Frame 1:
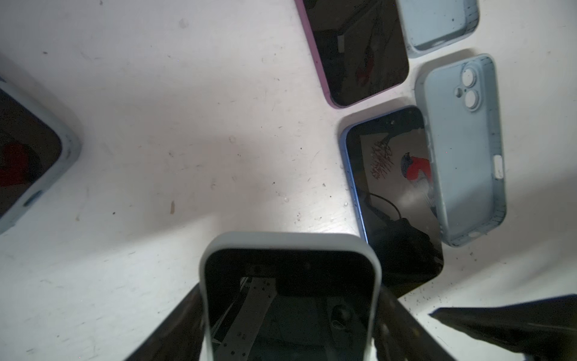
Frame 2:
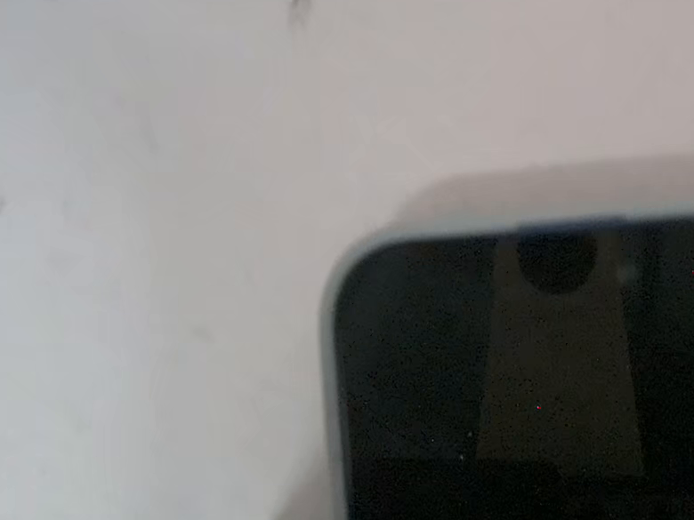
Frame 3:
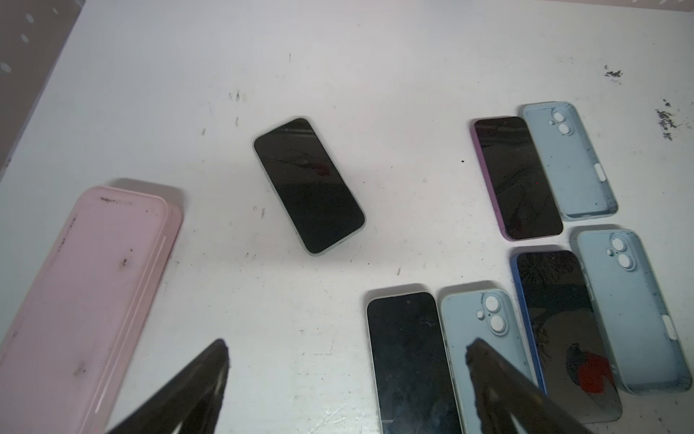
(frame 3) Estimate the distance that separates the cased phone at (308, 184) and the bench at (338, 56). roughly 193 mm
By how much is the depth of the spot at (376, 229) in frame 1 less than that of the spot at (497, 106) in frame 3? 168 mm
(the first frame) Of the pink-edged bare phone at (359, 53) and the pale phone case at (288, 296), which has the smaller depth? the pale phone case
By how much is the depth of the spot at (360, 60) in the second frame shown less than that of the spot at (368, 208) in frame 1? 61 mm
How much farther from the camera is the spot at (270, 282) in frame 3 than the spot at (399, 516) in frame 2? 160 mm
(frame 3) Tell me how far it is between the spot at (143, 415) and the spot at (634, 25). roughly 706 mm
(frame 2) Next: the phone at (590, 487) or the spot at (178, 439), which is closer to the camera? the phone at (590, 487)
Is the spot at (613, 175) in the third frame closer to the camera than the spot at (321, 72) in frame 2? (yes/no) no
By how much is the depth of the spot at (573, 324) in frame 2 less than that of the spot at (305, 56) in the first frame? 64 mm
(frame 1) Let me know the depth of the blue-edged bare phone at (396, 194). roughly 165 mm
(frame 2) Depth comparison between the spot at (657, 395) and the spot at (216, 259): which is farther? the spot at (216, 259)
